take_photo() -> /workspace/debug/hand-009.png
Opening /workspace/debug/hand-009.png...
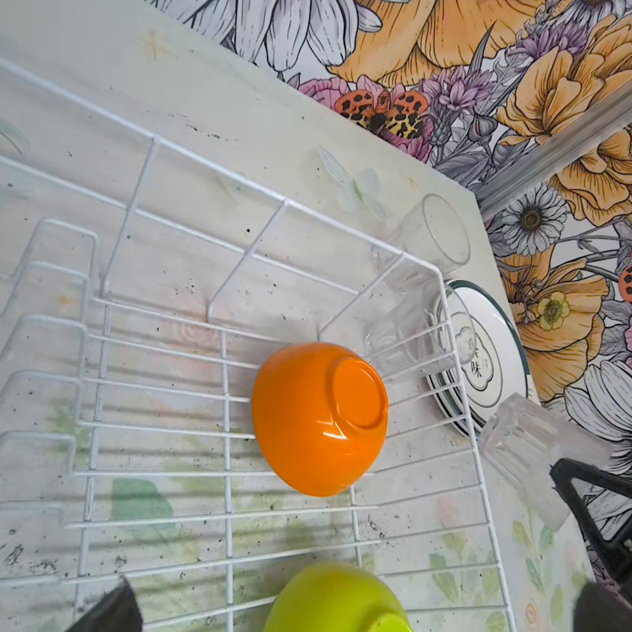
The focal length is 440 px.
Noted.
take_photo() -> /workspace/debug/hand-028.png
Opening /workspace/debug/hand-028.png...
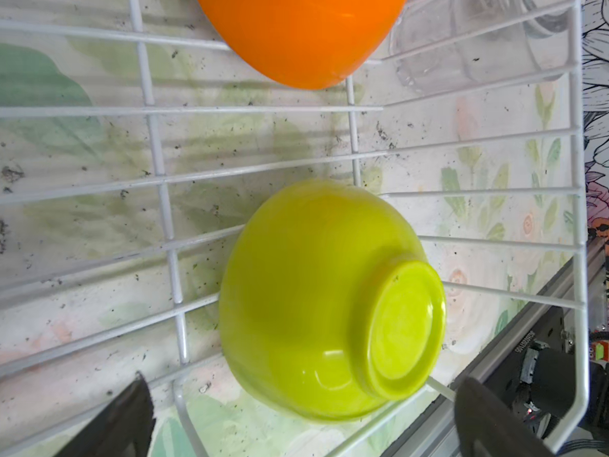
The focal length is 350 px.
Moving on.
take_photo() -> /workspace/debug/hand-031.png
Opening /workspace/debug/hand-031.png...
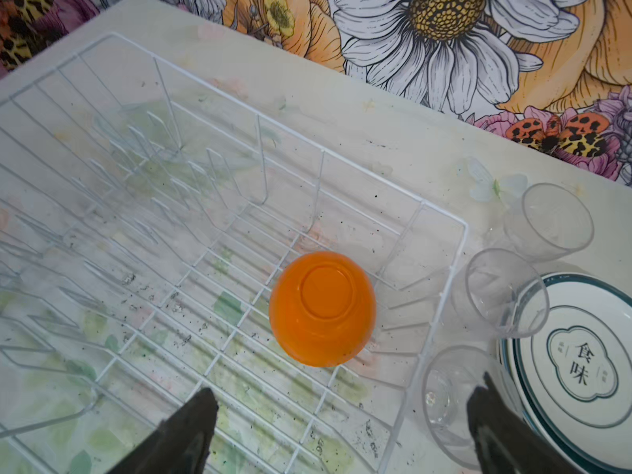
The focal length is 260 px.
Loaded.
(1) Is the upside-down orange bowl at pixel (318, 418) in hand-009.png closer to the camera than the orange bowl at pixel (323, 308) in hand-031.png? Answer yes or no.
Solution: No.
